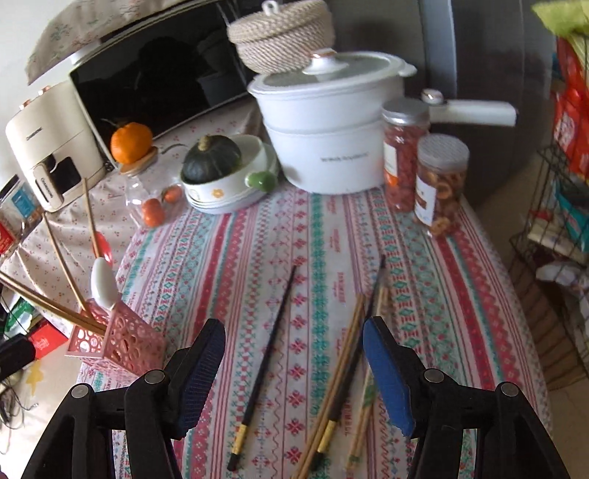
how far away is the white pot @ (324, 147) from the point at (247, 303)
226 mm
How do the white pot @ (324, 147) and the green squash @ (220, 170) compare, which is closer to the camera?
the white pot
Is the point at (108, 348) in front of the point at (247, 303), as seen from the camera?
yes
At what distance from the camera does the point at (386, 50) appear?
469 mm
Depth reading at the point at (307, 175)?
392 mm
